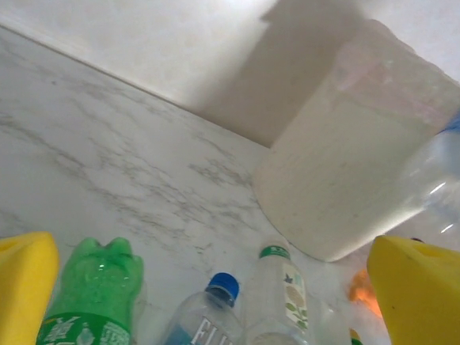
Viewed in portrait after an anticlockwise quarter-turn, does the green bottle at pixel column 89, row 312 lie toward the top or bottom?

bottom

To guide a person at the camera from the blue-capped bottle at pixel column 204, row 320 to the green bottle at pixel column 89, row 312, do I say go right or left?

left

